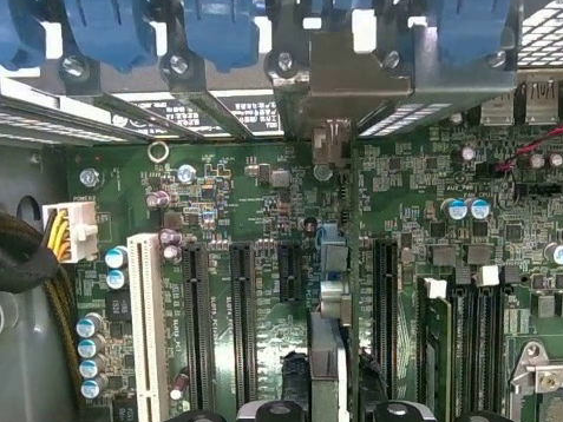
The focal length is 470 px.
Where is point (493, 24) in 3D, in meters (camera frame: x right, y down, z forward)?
(0.035, -0.031, 0.076)

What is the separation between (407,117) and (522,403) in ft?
0.505

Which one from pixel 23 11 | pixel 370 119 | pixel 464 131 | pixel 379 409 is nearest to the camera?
pixel 23 11

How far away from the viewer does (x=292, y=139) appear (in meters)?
0.197

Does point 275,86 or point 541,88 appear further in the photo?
point 541,88

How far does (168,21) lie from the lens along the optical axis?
86mm

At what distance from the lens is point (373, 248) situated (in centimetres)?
19.9

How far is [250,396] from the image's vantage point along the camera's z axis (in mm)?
205

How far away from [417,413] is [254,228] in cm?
11.4

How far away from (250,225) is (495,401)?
13.5cm

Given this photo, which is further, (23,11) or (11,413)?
(11,413)

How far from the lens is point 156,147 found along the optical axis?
7.88 inches

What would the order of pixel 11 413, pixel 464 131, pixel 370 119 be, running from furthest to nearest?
pixel 464 131, pixel 11 413, pixel 370 119

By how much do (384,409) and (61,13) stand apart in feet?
0.347

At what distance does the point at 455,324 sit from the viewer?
7.85 inches

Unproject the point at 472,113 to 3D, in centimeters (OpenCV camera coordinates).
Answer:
(7.8, -4.0, 18.6)

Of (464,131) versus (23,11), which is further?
(464,131)

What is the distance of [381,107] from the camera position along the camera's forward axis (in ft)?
0.363

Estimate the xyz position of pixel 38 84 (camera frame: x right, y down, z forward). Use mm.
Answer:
(-49, -25, 95)

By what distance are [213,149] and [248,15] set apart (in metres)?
0.125

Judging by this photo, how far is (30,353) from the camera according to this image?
0.183 metres

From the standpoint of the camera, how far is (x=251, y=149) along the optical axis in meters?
0.200

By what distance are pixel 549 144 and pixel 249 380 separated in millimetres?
166
